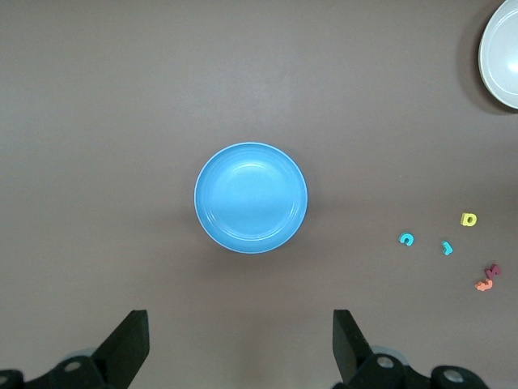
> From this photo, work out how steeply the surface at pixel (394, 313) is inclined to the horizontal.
Roughly 0 deg.
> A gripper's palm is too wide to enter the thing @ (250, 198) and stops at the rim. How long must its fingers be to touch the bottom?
Roughly 1.7 centimeters.
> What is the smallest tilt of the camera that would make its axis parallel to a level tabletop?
Roughly 81 deg.
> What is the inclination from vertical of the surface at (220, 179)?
Roughly 83 deg.
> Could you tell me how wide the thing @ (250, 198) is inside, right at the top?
Roughly 18.5 centimeters.
